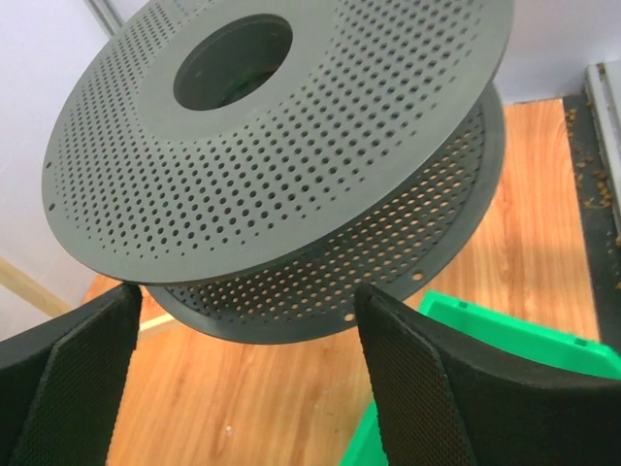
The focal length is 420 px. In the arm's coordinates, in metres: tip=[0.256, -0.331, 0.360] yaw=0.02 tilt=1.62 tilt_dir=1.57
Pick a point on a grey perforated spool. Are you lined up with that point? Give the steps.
Grey perforated spool: pixel (283, 305)
Spot straight below the gripper: (248, 289)
Error right in the picture ≈ 0.003 m
Error up in the picture ≈ 0.011 m (as if seen from straight overhead; perspective puts the point's pixel below the landing spot)
Picture right, in the arm's axes = (cos(yaw), sin(yaw)) = (cos(0.02), sin(0.02)) = (1.000, 0.020)
Picture up, in the arm's axes = (-sin(yaw), cos(yaw)) = (-0.020, 1.000)
Move = error right × picture right + error up × picture up = 0.003 × (1.000, 0.020) + 0.011 × (-0.020, 1.000) = (0.003, 0.011) m
New position = tip + move = (0.256, -0.331) + (0.003, 0.011) = (0.259, -0.320) m
Distance to move = √(0.003² + 0.011²) = 0.011 m
Lined up (within 0.02 m)? 0.011 < 0.02, so yes
